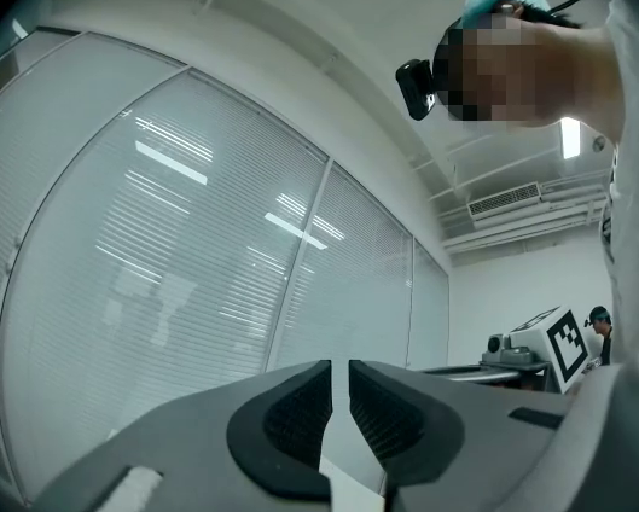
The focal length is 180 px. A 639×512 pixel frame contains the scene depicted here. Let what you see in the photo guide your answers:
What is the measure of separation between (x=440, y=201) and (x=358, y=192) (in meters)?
1.76

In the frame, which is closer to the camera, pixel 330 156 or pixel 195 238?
pixel 195 238

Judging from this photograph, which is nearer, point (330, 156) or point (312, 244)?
point (312, 244)

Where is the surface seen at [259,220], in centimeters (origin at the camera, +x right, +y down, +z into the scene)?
(-27.1, -16.2, 80.5)

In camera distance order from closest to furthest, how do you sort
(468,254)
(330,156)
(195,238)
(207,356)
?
(207,356), (195,238), (330,156), (468,254)

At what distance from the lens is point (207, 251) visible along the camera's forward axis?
0.64 metres

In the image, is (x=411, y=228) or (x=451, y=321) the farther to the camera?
(x=451, y=321)

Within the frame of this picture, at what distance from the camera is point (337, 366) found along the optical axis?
0.83 meters

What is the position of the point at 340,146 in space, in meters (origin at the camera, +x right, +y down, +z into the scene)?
(0.141, -0.819, 1.263)

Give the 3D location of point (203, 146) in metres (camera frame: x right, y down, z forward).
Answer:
(-0.526, -0.502, 0.706)

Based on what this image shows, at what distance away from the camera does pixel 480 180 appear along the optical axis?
1.81 meters

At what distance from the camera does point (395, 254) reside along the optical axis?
1.38 meters

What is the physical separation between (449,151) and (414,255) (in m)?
1.33

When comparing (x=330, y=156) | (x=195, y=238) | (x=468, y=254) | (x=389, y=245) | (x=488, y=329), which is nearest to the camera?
(x=195, y=238)

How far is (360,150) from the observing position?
142.3 cm

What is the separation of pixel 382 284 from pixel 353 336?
43.6 cm

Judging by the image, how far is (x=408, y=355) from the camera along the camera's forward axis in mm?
1196

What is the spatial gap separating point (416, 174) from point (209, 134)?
2304 mm

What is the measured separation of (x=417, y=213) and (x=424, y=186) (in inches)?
27.93

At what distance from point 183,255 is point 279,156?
0.71m

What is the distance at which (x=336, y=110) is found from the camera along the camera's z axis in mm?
1373

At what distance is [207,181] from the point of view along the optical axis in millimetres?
694

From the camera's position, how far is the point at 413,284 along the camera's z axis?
144.7 cm
